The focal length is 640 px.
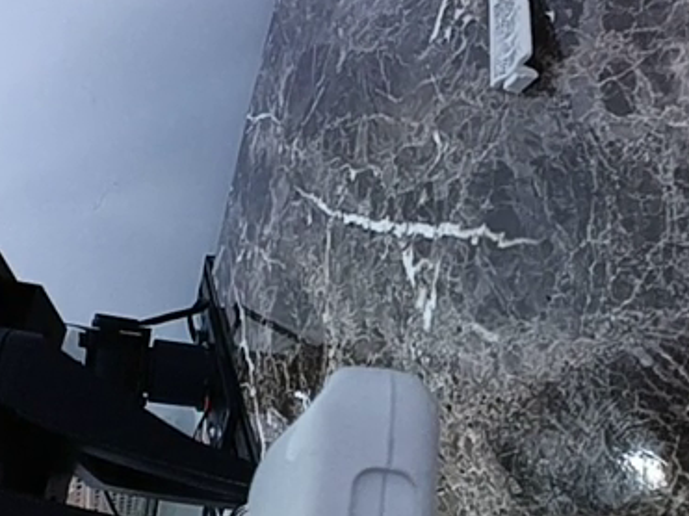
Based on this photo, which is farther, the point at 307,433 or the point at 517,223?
the point at 517,223

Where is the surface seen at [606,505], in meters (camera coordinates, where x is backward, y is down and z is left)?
(-0.149, 0.065, -0.069)

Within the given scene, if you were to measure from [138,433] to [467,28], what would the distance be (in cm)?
20.8

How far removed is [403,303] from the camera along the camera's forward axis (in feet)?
0.908

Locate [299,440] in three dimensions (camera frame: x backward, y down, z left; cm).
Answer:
(-7.0, 2.1, 0.5)

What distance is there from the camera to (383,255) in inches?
11.88

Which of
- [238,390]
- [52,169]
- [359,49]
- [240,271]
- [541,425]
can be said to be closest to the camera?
[541,425]

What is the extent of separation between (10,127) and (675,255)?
0.704 metres

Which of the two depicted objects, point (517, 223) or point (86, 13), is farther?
point (86, 13)

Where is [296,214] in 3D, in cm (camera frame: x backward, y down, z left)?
(-45.1, -3.1, 3.4)

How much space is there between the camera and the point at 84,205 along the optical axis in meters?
0.711

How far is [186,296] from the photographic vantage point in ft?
2.619

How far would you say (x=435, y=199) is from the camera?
26.3 cm

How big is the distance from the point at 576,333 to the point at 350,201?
0.201 metres

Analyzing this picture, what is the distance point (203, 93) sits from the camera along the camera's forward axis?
2.263 ft

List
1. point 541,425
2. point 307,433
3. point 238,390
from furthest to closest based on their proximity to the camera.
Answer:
point 238,390 → point 541,425 → point 307,433

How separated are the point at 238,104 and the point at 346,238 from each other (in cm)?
40.8

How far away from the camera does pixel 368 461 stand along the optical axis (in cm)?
6.5

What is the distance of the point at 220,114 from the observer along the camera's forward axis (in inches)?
27.71

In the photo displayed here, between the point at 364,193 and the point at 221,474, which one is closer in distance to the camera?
the point at 221,474

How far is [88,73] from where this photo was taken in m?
0.649

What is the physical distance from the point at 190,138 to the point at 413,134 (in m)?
0.473

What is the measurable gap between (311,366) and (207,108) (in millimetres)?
424
